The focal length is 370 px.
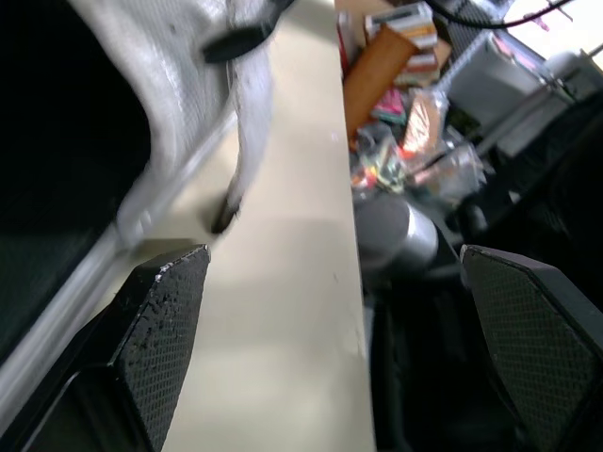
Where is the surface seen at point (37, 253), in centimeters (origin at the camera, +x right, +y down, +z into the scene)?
(-6.2, 0.6, 8.5)

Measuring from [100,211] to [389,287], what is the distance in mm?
291

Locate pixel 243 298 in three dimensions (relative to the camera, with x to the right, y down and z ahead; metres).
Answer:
(-0.018, 0.021, 0.112)

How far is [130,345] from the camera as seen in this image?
0.061 meters

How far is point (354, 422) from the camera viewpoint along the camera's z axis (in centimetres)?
10.8

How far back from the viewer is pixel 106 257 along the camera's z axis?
0.310ft

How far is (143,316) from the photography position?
0.212 ft

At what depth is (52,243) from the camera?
88mm

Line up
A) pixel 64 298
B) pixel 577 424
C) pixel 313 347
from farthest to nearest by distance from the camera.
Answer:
pixel 313 347
pixel 64 298
pixel 577 424

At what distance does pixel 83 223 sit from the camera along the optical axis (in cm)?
9.5

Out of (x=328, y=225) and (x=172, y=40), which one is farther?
(x=328, y=225)

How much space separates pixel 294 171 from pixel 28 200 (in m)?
0.096

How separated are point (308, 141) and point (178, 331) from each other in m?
0.122

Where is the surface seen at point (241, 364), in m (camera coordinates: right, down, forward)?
(-0.016, 0.037, 0.100)

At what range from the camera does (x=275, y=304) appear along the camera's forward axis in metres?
0.117

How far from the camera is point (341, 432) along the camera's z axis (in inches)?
4.08

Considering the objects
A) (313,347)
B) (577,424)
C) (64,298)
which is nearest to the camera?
(577,424)

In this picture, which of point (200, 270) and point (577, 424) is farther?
point (200, 270)

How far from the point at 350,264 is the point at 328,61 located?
16.0 centimetres

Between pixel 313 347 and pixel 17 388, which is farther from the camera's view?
pixel 313 347

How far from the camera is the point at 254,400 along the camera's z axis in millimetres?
96

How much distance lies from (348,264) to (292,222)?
0.089 feet

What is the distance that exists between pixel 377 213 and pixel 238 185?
0.244 meters
